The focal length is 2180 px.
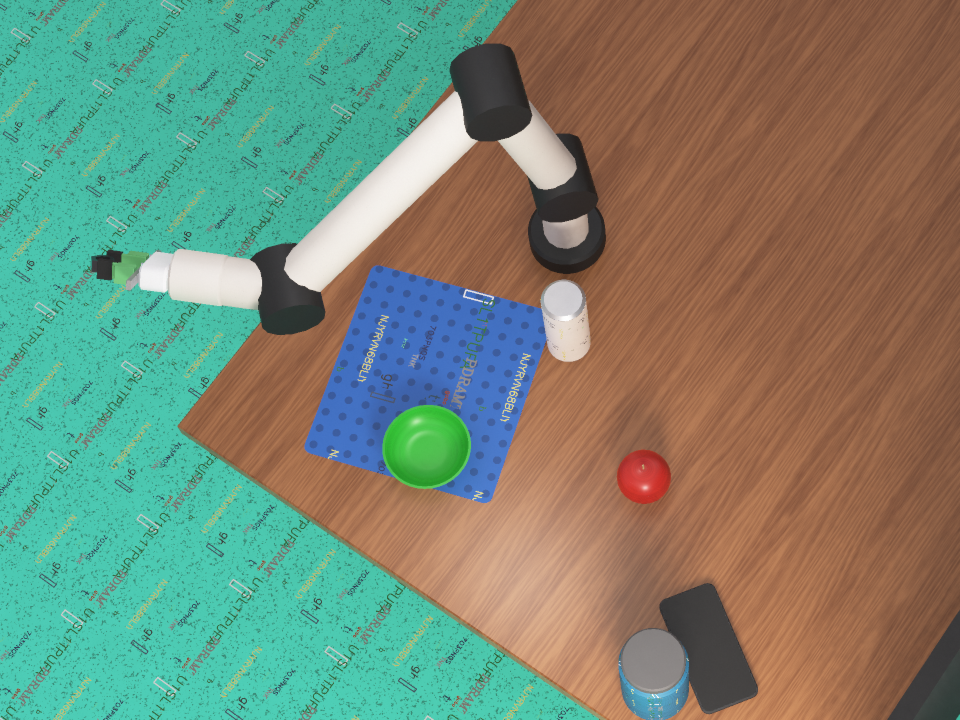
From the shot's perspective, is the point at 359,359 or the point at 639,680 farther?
the point at 359,359

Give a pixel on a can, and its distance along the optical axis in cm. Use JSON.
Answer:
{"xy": [566, 320], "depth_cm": 253.8}

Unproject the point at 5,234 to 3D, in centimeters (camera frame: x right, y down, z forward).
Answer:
(-77.3, -20.5, 355.2)

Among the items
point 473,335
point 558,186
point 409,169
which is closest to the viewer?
point 409,169

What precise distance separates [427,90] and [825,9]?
93.6cm

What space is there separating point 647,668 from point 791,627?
0.746 ft

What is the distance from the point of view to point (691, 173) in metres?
2.741

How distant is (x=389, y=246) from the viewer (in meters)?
2.741

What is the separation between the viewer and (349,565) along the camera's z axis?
328.3 centimetres

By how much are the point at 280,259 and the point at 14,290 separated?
1.196m

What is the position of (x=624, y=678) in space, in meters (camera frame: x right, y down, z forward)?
(0.158, 0.348, 2.383)

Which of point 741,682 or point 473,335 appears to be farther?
point 473,335

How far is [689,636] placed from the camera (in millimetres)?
2507

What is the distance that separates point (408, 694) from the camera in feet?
10.496

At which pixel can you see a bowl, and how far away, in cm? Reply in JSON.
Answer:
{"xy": [426, 446], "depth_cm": 262.9}

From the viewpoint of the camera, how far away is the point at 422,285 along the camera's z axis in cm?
271.6

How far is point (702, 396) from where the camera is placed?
262.6 cm

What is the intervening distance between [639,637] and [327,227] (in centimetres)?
56.6

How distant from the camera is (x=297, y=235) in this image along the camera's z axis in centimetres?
350.3
